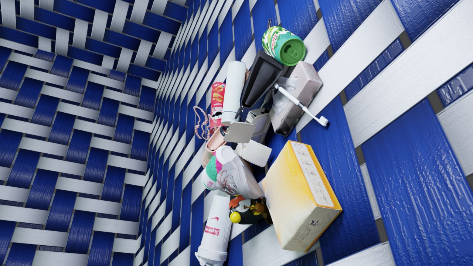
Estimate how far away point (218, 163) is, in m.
1.100
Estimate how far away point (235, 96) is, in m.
1.161
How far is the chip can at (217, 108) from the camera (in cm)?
137.7
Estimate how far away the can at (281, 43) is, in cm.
94.9
